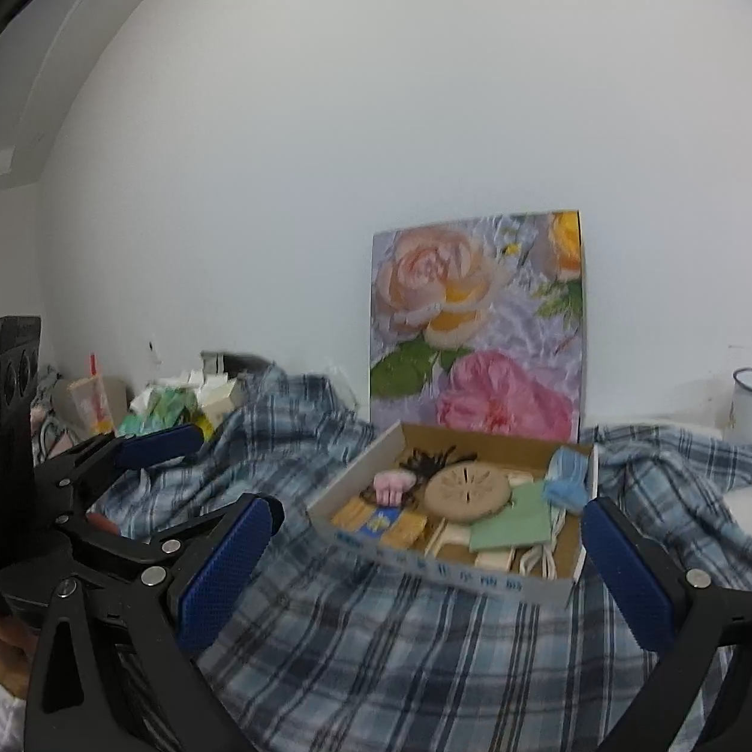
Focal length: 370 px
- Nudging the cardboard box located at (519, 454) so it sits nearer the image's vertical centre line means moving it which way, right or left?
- left
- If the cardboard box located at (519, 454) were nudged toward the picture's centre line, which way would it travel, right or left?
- left
